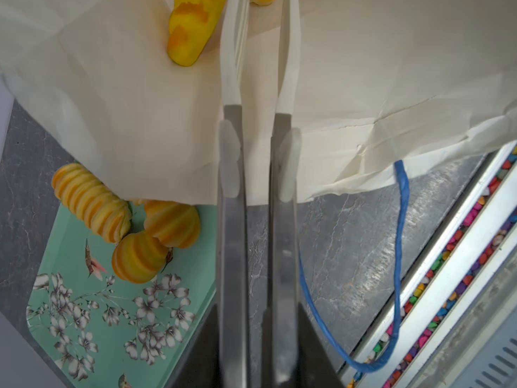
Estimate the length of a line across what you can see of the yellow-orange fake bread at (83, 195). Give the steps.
Actual size ~ 14.1 cm
Edge pixels: (56, 172), (127, 232)
Apparent size = sqrt((127 - 56)**2 + (232 - 172)**2) = 93 px
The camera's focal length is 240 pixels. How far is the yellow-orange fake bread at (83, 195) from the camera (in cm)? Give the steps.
Depth = focal length * actual size / apparent size = 240 * 14.1 / 93 = 36.4 cm
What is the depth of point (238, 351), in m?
0.063
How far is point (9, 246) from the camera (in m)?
0.504
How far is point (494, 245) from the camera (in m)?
0.244
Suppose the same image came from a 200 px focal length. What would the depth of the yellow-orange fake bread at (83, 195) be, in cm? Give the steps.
Depth = focal length * actual size / apparent size = 200 * 14.1 / 93 = 30.3 cm
